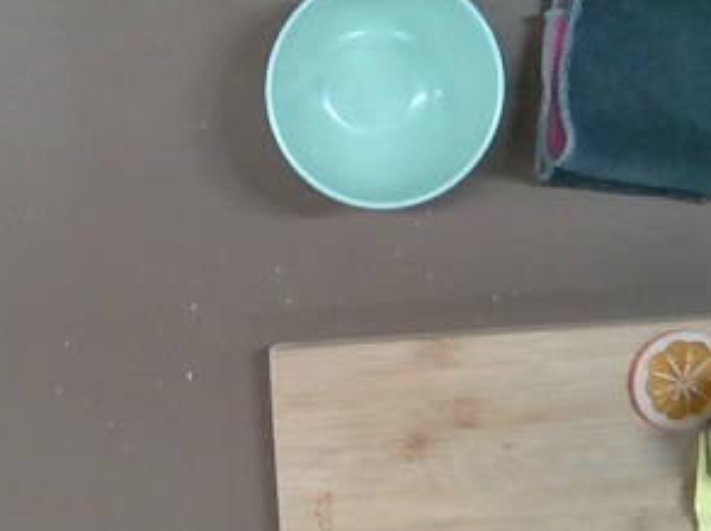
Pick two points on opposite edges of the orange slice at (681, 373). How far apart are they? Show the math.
Actual size: about 5.8 cm
Edge pixels: (681, 330), (681, 430)
Size in the image = 430 - 330 = 100 px
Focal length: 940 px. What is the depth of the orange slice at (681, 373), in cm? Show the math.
Depth = focal length * actual size / size in the image = 940 * 5.8 / 100 = 54.5 cm
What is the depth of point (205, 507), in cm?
56.5
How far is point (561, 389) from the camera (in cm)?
53.7
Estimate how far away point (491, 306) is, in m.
0.545
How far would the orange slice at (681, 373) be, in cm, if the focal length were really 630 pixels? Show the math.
Depth = focal length * actual size / size in the image = 630 * 5.8 / 100 = 36.5 cm
